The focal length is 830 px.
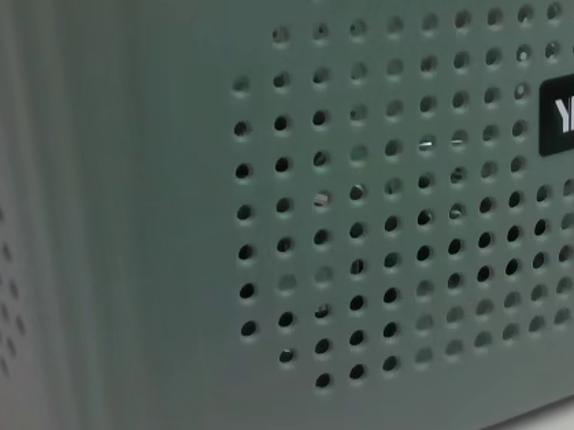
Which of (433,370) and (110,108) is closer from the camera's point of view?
(110,108)

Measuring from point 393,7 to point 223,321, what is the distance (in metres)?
0.086

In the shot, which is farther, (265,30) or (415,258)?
(415,258)

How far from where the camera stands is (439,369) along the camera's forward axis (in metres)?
0.239

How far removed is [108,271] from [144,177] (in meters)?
0.024

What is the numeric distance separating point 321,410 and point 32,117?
106 millimetres

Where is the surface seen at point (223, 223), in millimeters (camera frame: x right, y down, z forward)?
(-15, 2, 196)

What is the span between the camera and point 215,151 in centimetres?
19.0

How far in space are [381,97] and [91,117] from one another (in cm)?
7.1

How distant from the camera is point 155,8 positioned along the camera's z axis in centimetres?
17.4

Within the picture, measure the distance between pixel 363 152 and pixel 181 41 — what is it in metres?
0.055

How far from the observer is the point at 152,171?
0.610ft

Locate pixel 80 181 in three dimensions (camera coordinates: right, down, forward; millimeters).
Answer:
(-45, -7, 185)

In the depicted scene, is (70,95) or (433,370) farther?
(433,370)

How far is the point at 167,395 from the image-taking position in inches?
8.07

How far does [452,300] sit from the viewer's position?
0.233 metres

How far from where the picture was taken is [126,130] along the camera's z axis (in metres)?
0.181

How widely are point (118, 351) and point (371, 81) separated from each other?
0.088 meters

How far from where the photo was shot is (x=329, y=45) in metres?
0.194

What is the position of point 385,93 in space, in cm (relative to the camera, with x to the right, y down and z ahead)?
(2.4, -3.0, 20.5)

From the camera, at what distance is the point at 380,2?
0.197m
